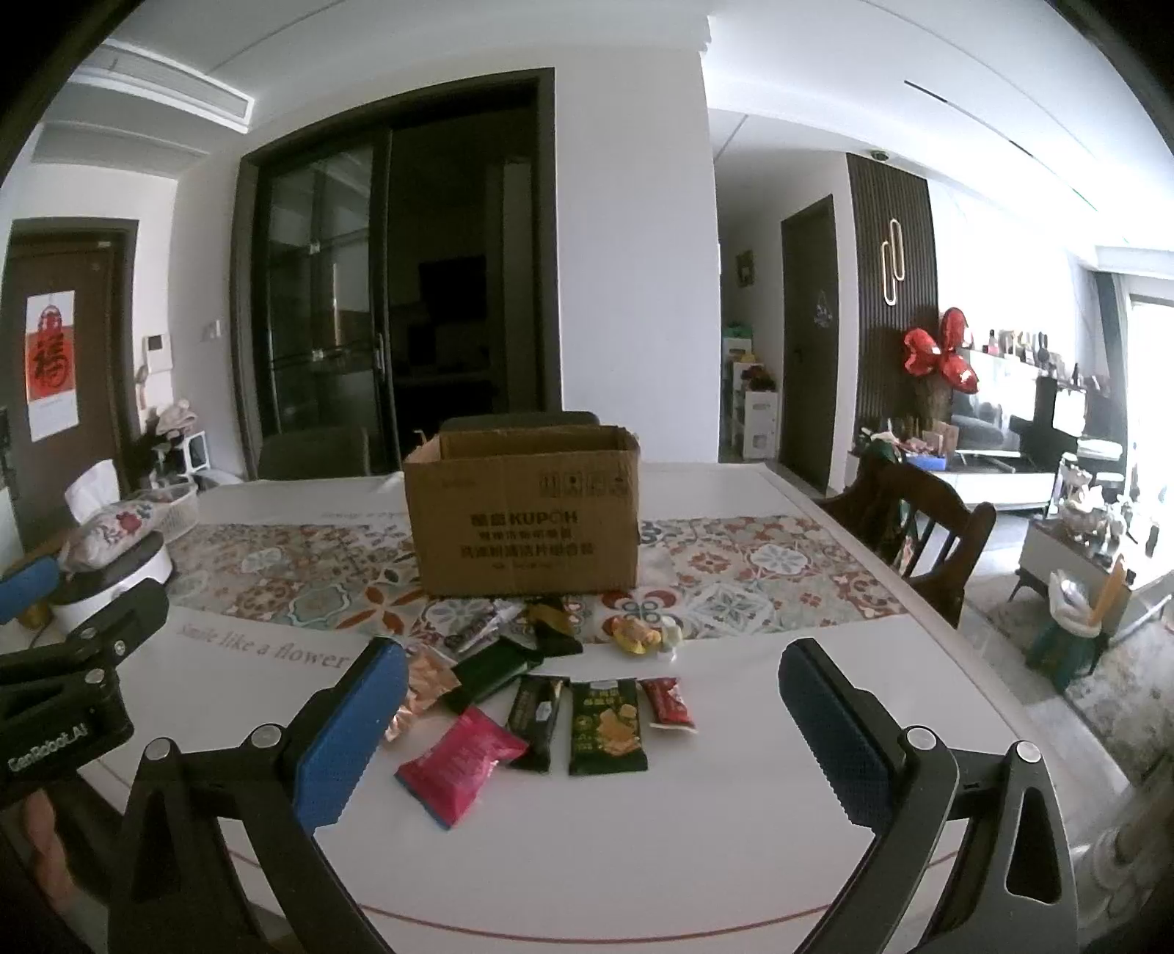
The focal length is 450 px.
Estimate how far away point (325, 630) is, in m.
0.394
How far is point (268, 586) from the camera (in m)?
0.470
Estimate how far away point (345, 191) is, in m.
1.399
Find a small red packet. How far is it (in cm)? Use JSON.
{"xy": [450, 773], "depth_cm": 23.1}
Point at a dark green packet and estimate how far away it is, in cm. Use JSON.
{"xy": [605, 726], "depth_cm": 28.1}
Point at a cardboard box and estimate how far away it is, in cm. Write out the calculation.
Pixel: (527, 508)
Edges: (410, 516), (636, 507)
Apparent size = sqrt((636 - 410)**2 + (516 - 507)**2) = 226 px
True size ~ 22.2 cm
Distance from the camera = focal length * true size / apparent size = 450 * 22.2 / 226 = 44.2 cm
